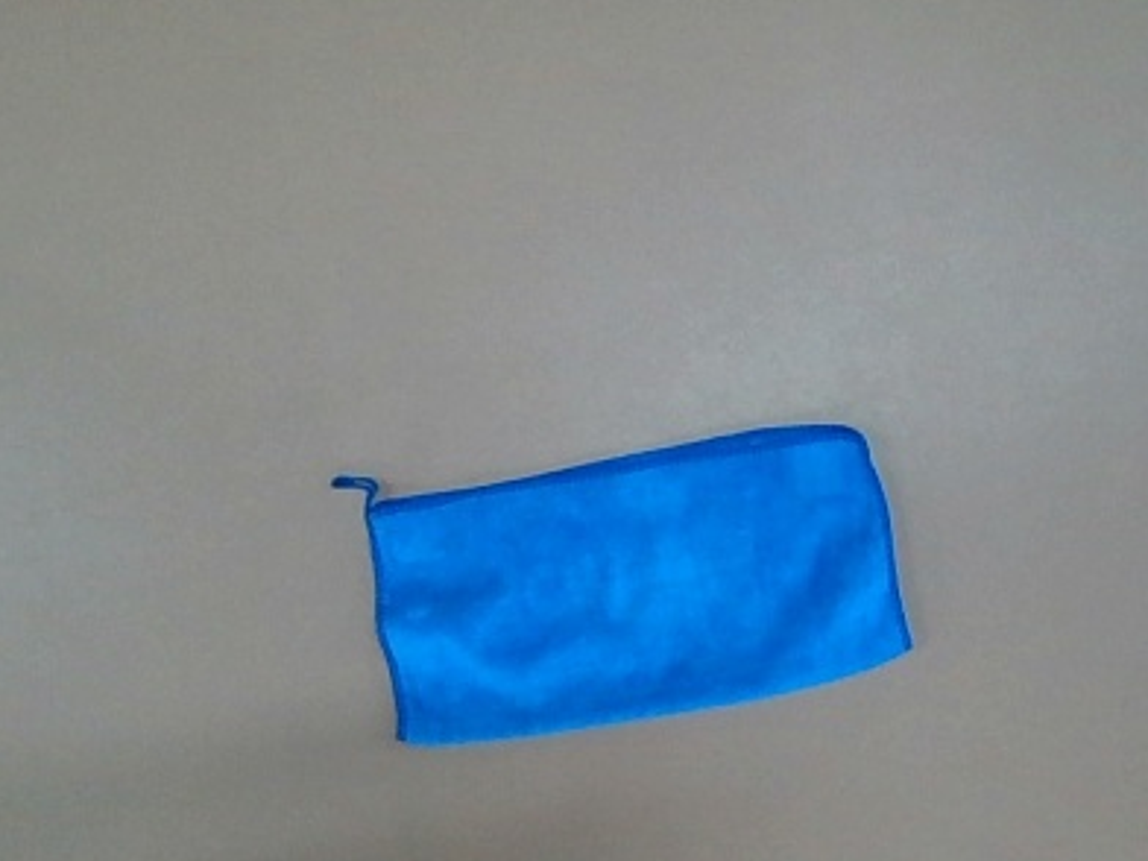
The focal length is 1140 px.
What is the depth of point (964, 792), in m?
0.654
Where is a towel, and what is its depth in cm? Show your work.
Position in the image: (636, 622)
Edges: (377, 615), (897, 553)
Size in pixels = sqrt((897 - 377)^2 + (615 - 553)^2) = 524 px
True size ≈ 29.7 cm
Distance = focal length * true size / size in pixels = 1140 * 29.7 / 524 = 64.6 cm
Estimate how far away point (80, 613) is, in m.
0.638
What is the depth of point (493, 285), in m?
0.637
